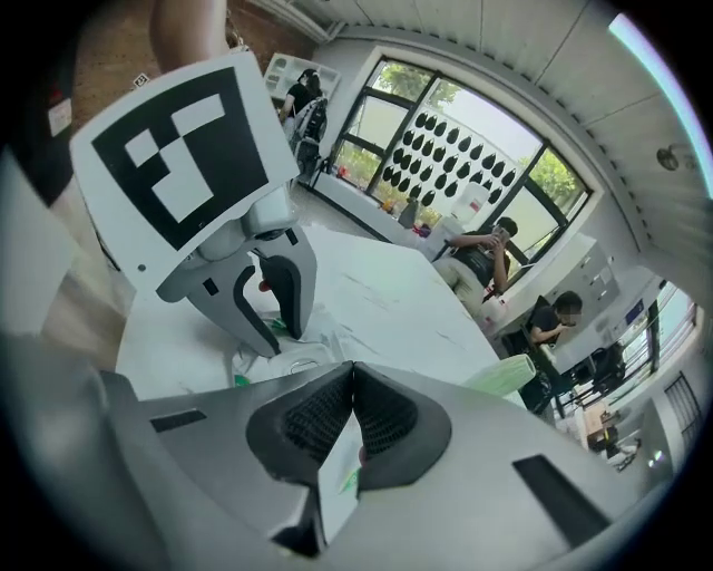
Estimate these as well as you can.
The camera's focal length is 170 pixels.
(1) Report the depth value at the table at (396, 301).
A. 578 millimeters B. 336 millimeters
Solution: B.
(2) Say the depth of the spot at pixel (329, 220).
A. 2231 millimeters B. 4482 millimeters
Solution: A.
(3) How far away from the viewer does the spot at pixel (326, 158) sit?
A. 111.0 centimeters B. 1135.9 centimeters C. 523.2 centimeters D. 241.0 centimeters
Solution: D.
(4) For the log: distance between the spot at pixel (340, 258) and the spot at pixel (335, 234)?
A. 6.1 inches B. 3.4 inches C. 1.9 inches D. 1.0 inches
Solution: B.
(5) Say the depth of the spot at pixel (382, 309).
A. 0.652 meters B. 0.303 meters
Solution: B.
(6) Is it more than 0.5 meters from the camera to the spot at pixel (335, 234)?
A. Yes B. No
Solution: B.
